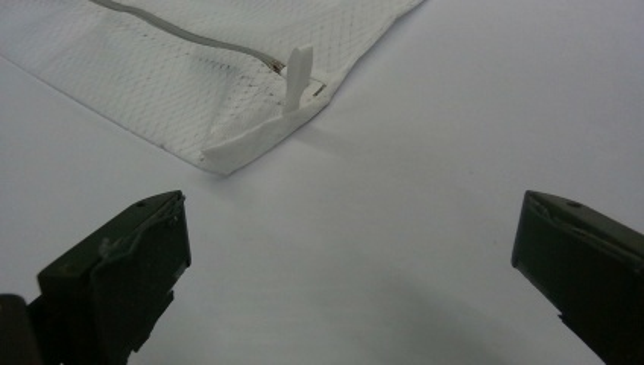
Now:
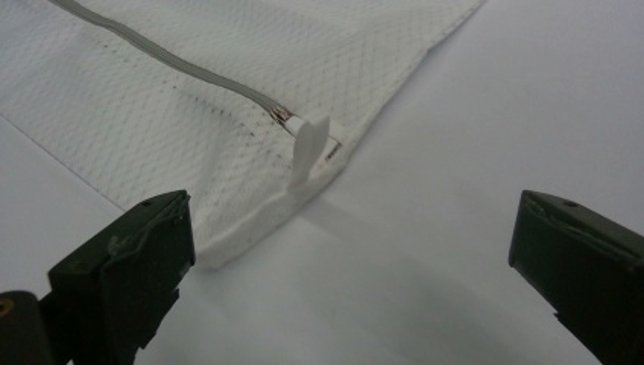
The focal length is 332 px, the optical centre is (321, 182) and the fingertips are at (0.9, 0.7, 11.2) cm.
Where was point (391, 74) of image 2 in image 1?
[366, 34]
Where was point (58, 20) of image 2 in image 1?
[85, 8]
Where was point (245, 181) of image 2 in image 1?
[249, 108]
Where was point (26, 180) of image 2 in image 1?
[67, 124]
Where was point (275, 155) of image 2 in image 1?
[272, 91]
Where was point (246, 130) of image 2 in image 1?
[249, 75]
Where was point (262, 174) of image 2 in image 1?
[262, 102]
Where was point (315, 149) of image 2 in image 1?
[302, 76]
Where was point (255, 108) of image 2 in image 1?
[255, 61]
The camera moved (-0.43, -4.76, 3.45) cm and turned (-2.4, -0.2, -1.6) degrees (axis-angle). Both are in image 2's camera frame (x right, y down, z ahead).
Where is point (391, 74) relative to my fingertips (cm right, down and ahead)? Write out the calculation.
In image 1: (366, 34)
Lens distortion: small
Corrected for the turn = (366, 34) rotated by (2.4, 0.2, 1.6) degrees = (372, 18)
Shift in y = 18 - 74 = -56 px
Pixels from centre = 18 - 182 = -164 px
Depth = (focal length × move down - pixels from centre × move ahead) / shift = (332 × (-4.76) - (-164) × 3.45) / (-56) = (-1580.32 - (-565.8)) / (-56) = -1014.52 / (-56) = 18.1 cm
Right of the camera = (x - centre x) × depth / focal length = (391 - 321) × 18.1 / 332 = 3.8 cm
Down from the camera = (y - centre y) × depth / focal length = (74 - 182) × 18.1 / 332 = -5.9 cm
From the fingertips = (right, down, depth) - fingertips = (3.8, -5.9, 18.1) - (0.9, 0.7, 11.2) = (2.9, -6.6, 6.9) cm
Between the fingers? no
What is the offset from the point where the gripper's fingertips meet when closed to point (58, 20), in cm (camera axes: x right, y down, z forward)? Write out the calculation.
In image 1: (85, 8)
Lens distortion: small
Corrected for the turn = (85, 8) rotated by (2.4, 0.2, 1.6) degrees = (86, -16)
Shift in y = -16 - 20 = -36 px
Pixels from centre = -16 - 182 = -198 px
Depth = (focal length × move down - pixels from centre × move ahead) / shift = (332 × (-4.76) - (-198) × 3.45) / (-36) = (-1580.32 - (-683.1)) / (-36) = -897.22 / (-36) = 24.9 cm
Right of the camera ≈ -20.0 cm
Down from the camera ≈ -12.3 cm
From the fingertips = (right, down, depth) - fingertips = (-20.0, -12.3, 24.9) - (0.9, 0.7, 11.2) = (-20.9, -13.0, 13.7) cm
Between the fingers? no
